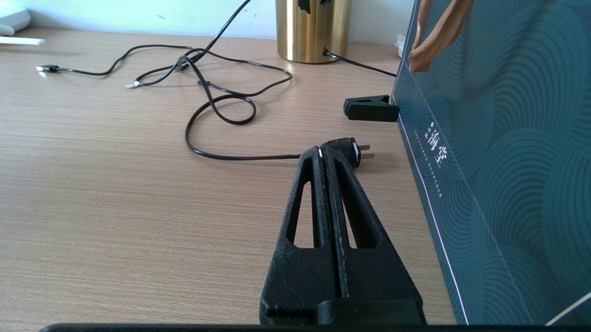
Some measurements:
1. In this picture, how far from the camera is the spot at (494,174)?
16.9 cm
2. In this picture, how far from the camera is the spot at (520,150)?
15.0 cm
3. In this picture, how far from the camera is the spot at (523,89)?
15.2 cm
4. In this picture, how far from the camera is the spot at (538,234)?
13.3 cm
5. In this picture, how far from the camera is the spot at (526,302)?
13.7 cm
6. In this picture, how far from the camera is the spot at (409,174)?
29.3 cm
